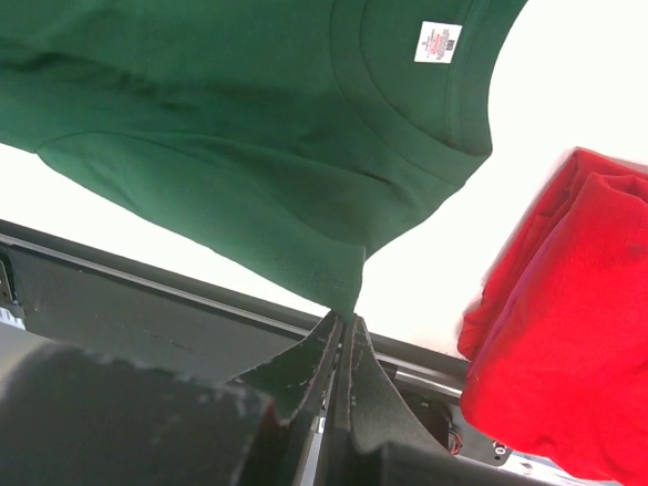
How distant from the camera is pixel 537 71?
0.300m

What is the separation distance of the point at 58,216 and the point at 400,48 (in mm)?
412

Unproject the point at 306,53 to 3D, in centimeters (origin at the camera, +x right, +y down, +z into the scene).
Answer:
(-1.3, -13.8, 31.4)

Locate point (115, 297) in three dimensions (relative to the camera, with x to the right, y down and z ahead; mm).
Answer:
(-247, 64, 513)

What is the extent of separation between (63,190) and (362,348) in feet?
1.526

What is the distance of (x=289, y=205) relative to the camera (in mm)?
353

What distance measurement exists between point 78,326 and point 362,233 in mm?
422

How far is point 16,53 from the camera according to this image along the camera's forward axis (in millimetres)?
350

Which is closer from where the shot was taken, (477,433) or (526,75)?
(526,75)

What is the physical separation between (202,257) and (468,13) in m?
0.326

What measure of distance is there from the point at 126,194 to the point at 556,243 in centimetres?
34.6

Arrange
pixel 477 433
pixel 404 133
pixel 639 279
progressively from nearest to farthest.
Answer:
pixel 639 279 < pixel 404 133 < pixel 477 433

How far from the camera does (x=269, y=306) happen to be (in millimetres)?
457

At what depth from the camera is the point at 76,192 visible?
459 millimetres

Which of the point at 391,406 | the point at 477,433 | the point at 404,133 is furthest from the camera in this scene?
the point at 477,433

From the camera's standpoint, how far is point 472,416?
0.361 m

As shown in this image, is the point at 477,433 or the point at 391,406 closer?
the point at 391,406

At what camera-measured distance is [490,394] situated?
1.116 feet

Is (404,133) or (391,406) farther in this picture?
(404,133)

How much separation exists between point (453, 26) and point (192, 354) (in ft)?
1.424

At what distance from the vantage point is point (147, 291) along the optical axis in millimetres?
494

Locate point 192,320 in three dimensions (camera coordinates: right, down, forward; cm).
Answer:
(-14.8, 8.7, 48.6)

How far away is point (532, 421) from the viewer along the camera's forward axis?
0.334 metres
